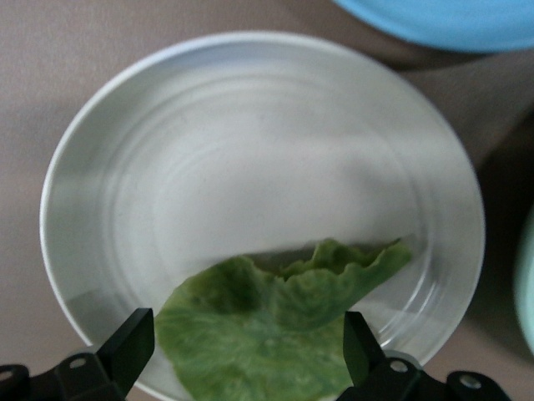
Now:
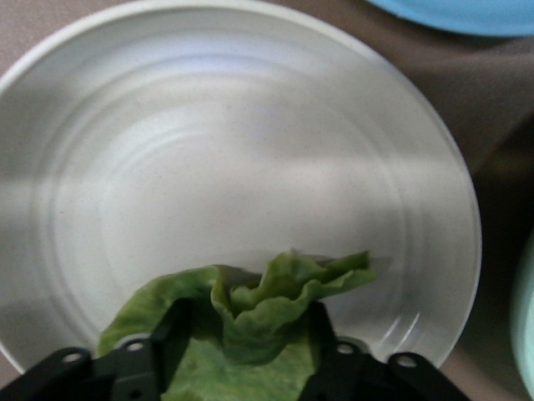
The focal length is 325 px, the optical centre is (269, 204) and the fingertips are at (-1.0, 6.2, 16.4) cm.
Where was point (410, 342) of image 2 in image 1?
[427, 311]
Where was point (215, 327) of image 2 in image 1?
[257, 307]
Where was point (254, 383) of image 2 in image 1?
[290, 356]
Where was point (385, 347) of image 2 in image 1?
[405, 317]
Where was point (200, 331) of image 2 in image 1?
[242, 313]
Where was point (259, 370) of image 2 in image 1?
[296, 344]
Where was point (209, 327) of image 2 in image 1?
[251, 309]
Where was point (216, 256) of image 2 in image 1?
[254, 246]
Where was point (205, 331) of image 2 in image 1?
[247, 312]
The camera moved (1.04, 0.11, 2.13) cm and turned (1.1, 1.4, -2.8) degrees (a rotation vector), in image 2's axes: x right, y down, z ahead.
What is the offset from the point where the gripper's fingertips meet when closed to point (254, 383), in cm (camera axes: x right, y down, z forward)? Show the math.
Match in image 1: (290, 356)
Lens distortion: small
Without the rotation = (290, 356) rotated by (-1.1, -1.4, 2.8) degrees = (275, 364)
Shift in x = 275 − 254 = 21 px
Pixels from centre = 275 − 269 = 6 px
Depth = (focal length × move right − pixels from centre × move ahead) ÷ shift = (325 × 1.04 − 6 × 2.13) ÷ 21 = (338 − 12.78) ÷ 21 = 325.22 ÷ 21 = 15.5 cm
Right of the camera ≈ -0.8 cm
Down from the camera ≈ 8.7 cm
Offset = (right, down, depth) − fingertips = (-0.8, 8.7, 15.5) − (-1.0, 6.2, 16.4) = (0.2, 2.5, -0.9) cm
If I closed now, would that point be between the fingertips? no
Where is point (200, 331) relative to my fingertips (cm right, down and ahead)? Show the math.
Match in image 1: (242, 313)
Lens distortion: small
Without the rotation = (242, 313) rotated by (-1.1, -1.4, 2.8) degrees = (228, 319)
Shift in x = 228 − 200 = 28 px
Pixels from centre = 228 − 269 = -41 px
Depth = (focal length × move right − pixels from centre × move ahead) ÷ shift = (325 × 1.04 − (-41) × 2.13) ÷ 28 = (338 − (-87.33)) ÷ 28 = 425.33 ÷ 28 = 15.2 cm
Right of the camera = (x − centre x) × depth ÷ focal length = (200 − 269) × 15.2 ÷ 325 = -3.2 cm
Down from the camera = (y − centre y) × depth ÷ focal length = (331 − 204) × 15.2 ÷ 325 = 5.9 cm
Offset = (right, down, depth) − fingertips = (-3.2, 5.9, 15.2) − (-1.0, 6.2, 16.4) = (-2.2, -0.3, -1.2) cm
If I closed now, would that point be between the fingertips? maybe
